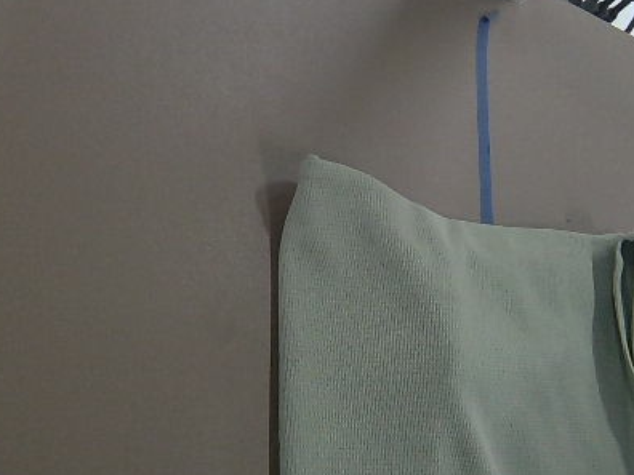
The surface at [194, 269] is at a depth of 0.360 m.
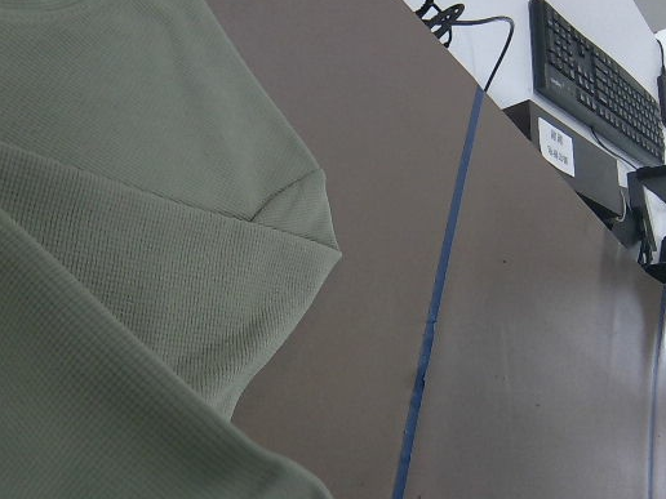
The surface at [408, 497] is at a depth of 0.385 m.
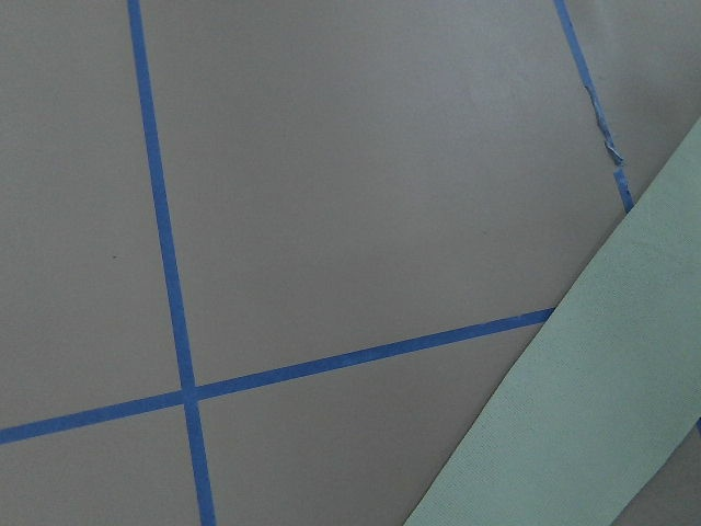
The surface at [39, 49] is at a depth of 0.417 m.
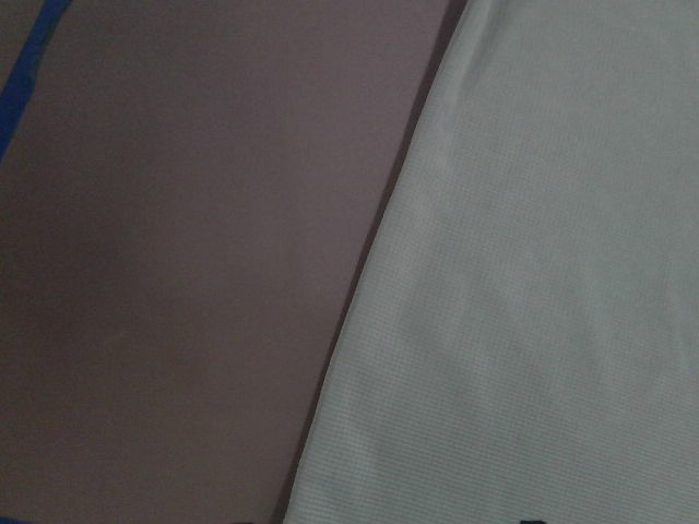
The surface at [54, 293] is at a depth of 0.188 m.
